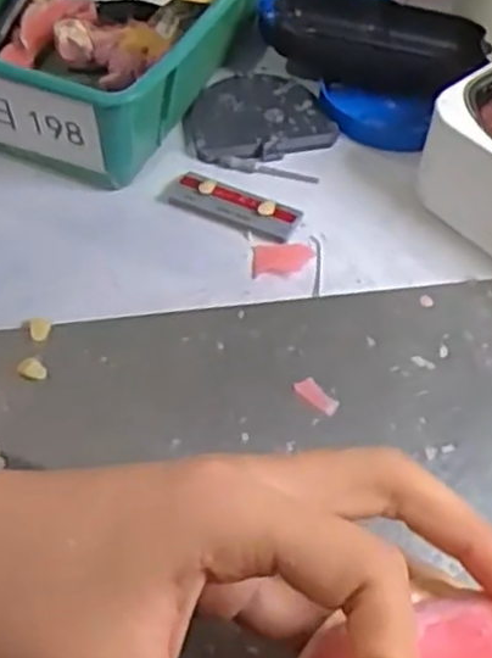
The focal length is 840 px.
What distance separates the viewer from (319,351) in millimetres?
343

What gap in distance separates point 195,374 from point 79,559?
0.137 meters

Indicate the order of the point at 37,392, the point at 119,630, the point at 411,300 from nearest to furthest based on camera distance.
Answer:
the point at 119,630 < the point at 37,392 < the point at 411,300

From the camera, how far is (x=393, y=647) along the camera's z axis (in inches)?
7.68

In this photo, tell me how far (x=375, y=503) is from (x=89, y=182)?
0.224 m

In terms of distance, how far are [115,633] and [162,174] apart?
0.825 ft

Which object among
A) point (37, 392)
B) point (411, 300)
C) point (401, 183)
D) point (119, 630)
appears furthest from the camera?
point (401, 183)

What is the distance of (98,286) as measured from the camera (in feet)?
1.174

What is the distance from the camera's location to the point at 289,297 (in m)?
0.364

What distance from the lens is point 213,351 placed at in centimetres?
34.2

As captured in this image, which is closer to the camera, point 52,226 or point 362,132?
point 52,226

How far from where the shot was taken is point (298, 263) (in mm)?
375

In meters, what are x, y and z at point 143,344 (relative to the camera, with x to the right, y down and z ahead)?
(-0.042, 0.006, 0.343)

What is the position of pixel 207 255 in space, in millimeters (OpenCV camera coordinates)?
(-17, -33, 372)

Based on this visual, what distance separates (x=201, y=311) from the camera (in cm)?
35.6

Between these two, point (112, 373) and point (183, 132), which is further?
point (183, 132)

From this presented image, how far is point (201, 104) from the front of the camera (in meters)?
0.433

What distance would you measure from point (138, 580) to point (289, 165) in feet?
0.845

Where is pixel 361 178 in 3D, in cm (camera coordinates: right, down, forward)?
(5.7, -7.5, 41.3)

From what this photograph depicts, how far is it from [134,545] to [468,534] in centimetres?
8.6

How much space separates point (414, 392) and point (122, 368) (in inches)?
4.52

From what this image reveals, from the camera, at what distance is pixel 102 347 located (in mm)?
338

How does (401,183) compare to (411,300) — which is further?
(401,183)
